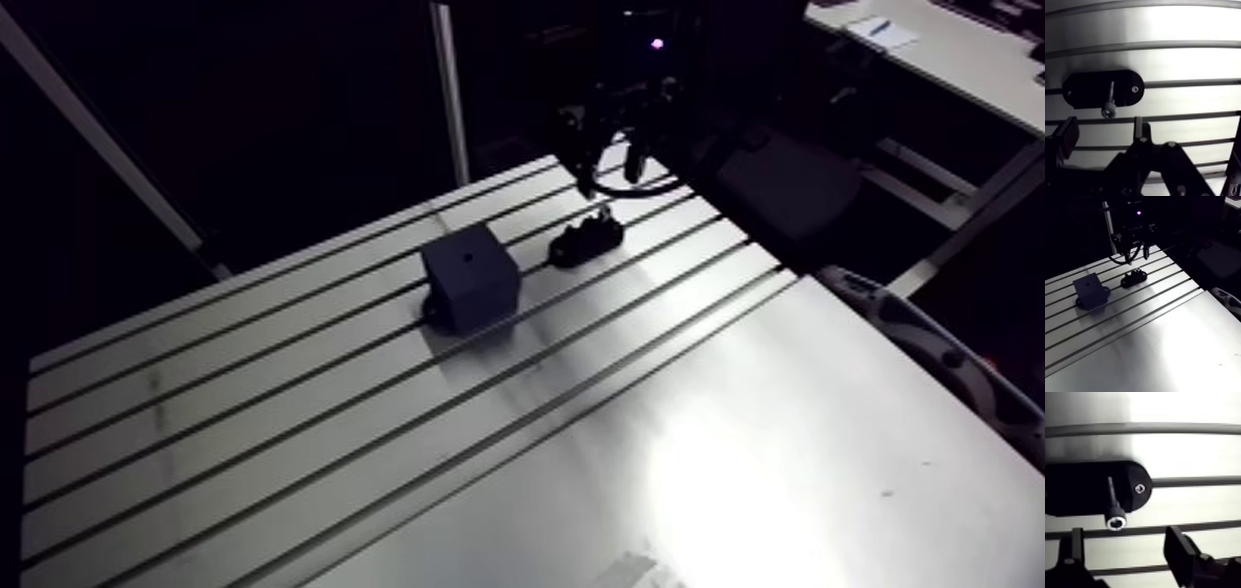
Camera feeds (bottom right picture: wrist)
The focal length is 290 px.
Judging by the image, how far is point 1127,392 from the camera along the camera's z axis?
0.218 metres

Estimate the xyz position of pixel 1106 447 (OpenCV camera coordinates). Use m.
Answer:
(-0.029, -0.035, 0.234)

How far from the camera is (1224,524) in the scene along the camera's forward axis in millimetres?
301

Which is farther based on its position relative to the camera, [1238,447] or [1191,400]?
[1238,447]

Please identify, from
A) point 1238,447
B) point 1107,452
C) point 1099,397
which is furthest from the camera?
point 1238,447

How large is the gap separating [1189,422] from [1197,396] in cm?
2.4

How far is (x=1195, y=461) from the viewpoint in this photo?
0.256 meters

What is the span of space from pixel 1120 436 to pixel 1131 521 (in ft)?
0.271

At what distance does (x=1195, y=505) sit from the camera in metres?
0.277

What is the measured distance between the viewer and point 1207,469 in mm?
262

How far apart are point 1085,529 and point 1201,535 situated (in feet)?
0.397

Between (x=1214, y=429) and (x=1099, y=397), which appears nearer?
(x=1099, y=397)

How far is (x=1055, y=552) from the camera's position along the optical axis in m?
0.269

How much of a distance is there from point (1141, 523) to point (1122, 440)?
83 millimetres

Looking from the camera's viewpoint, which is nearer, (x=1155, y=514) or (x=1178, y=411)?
(x=1178, y=411)

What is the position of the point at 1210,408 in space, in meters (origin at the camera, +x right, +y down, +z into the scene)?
(0.060, -0.070, 0.238)

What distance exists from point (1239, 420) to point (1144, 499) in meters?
0.115

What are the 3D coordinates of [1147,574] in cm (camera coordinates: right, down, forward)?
(0.7, 9.0, 30.3)

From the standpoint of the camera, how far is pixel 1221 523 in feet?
0.986

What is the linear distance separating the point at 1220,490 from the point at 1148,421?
10.0cm

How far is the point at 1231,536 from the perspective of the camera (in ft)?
0.998

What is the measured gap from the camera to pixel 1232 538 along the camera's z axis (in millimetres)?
306

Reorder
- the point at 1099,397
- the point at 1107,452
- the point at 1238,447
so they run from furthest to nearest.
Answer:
1. the point at 1238,447
2. the point at 1107,452
3. the point at 1099,397
